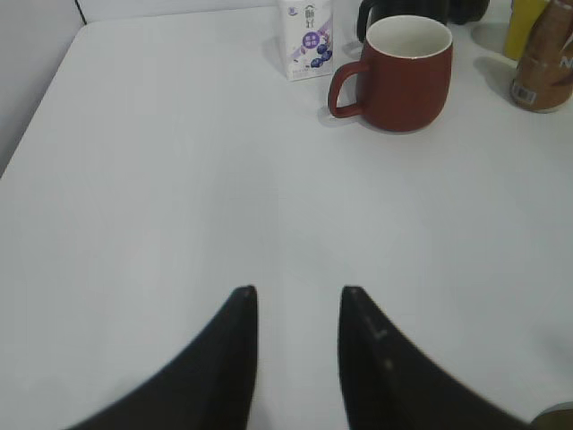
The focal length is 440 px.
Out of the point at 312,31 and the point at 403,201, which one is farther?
the point at 312,31

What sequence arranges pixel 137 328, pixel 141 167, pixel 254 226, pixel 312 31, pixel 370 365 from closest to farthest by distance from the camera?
pixel 370 365
pixel 137 328
pixel 254 226
pixel 141 167
pixel 312 31

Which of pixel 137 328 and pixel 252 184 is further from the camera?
pixel 252 184

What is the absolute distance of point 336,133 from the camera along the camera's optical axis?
0.444 meters

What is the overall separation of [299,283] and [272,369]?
0.066 metres

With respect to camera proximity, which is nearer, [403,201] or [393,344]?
[393,344]

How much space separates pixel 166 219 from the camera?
37.9cm

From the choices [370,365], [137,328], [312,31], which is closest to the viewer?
[370,365]

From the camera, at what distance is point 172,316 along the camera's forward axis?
0.316 m

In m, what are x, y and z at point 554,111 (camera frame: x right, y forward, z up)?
(0.268, 0.445, 0.088)

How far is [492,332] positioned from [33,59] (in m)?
0.557

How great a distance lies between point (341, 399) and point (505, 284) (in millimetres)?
145

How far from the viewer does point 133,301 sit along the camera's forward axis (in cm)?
32.7

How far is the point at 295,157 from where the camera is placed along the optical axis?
424 millimetres

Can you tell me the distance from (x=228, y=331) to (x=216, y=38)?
1.842 ft

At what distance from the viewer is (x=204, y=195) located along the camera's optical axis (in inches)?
15.57

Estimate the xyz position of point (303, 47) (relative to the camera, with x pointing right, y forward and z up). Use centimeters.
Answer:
(1.8, 48.2, 16.7)

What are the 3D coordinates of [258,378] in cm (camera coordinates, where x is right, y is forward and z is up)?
(-1.8, 28.4, -11.5)

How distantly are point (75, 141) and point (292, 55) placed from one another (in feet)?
0.811

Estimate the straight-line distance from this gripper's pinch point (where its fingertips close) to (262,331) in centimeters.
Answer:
19.4

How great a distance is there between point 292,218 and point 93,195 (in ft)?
0.605

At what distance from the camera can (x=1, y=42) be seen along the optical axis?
47.5cm

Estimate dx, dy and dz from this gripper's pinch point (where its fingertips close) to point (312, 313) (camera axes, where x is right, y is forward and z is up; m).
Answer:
(0.016, 0.192, -0.049)

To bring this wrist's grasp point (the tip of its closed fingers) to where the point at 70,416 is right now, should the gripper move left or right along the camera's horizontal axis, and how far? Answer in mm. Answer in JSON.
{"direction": "left", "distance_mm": 136}

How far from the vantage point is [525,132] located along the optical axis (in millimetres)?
427

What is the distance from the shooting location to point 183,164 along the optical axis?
0.426 metres

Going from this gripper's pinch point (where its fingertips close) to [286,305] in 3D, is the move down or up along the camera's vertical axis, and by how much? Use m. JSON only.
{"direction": "down", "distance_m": 0.044}
